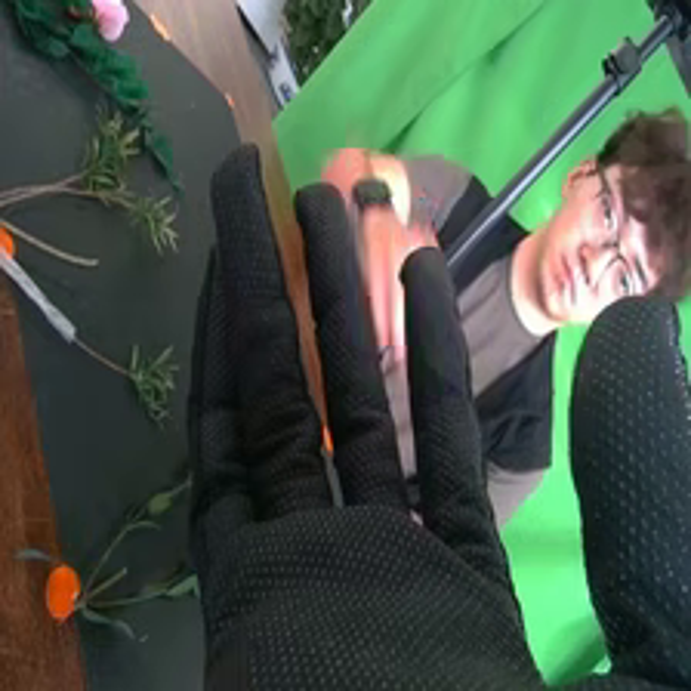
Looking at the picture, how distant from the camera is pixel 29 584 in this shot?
0.143m

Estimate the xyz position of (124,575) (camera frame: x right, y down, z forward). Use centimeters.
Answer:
(-11.4, 6.7, 17.6)

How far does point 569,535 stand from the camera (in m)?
1.244

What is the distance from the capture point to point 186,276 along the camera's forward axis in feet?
0.951

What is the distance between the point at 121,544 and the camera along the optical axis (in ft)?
0.591

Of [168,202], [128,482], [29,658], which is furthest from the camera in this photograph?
[168,202]

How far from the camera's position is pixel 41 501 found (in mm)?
155

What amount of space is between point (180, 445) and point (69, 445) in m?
0.066

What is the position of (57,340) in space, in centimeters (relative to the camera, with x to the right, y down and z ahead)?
(-15.4, -0.1, 18.2)

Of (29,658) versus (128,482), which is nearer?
(29,658)

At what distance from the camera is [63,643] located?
5.79 inches

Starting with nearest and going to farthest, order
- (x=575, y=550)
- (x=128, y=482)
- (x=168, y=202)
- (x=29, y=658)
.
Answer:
1. (x=29, y=658)
2. (x=128, y=482)
3. (x=168, y=202)
4. (x=575, y=550)

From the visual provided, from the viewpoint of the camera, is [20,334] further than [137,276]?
No

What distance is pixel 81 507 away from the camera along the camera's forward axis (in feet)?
0.554

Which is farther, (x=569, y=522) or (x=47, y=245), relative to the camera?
(x=569, y=522)

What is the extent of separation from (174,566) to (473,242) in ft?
1.442

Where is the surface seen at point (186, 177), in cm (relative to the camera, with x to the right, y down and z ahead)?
(-15.8, -9.0, 33.7)

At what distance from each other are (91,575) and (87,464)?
0.033m

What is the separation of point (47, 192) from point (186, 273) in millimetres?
98

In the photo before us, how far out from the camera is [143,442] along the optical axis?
209mm

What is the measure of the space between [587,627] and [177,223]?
146.5cm

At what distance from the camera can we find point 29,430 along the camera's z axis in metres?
0.159

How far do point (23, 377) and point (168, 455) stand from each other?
0.076 meters
